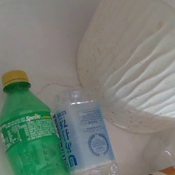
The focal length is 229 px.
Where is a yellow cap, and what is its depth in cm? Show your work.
Pixel: (15, 77)
Endpoints: (2, 79), (27, 74)
Size in pixels = sqrt((27 - 2)**2 + (79 - 74)**2) = 25 px
Real size ~ 2.9 cm
Distance from the camera = focal length * real size / size in pixels = 229 * 2.9 / 25 = 26.6 cm
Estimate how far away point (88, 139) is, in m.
0.269
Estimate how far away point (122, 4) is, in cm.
22.2
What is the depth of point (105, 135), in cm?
28.4
